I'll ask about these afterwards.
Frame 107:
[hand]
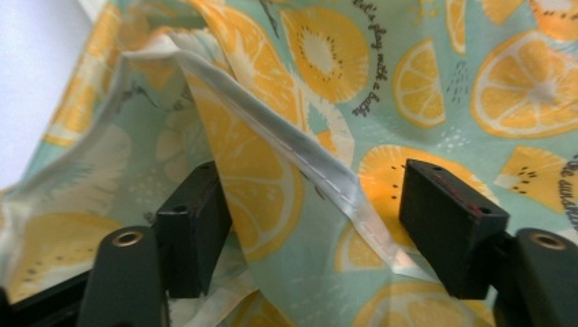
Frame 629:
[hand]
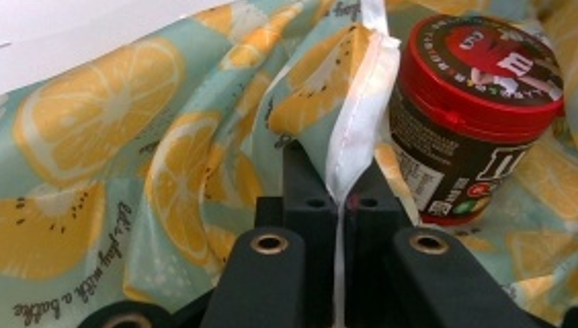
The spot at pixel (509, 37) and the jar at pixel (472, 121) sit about 50 mm from each other.
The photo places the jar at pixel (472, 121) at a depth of 163 mm.
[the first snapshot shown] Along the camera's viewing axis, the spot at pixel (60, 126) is 83 mm out.
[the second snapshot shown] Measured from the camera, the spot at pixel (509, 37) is 185 mm away.
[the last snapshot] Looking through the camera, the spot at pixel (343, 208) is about 84 mm away.
